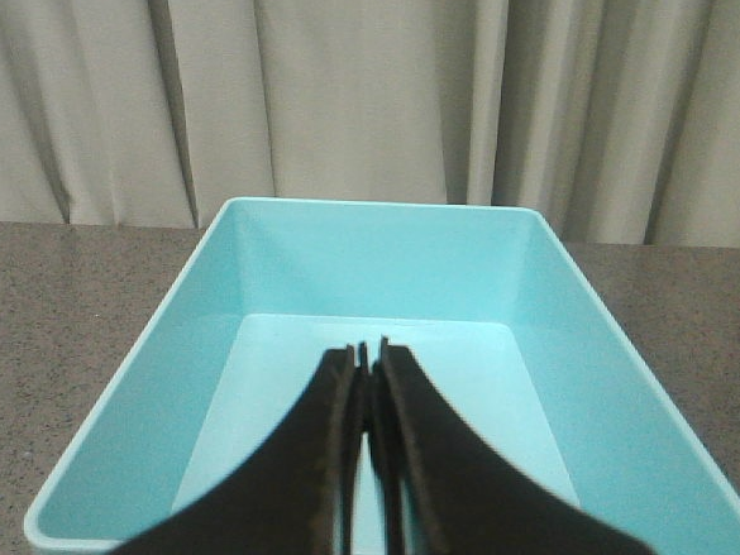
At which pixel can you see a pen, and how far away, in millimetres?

No pen in this image

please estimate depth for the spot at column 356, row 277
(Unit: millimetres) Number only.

502

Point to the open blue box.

column 377, row 239

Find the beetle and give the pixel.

No beetle in this image

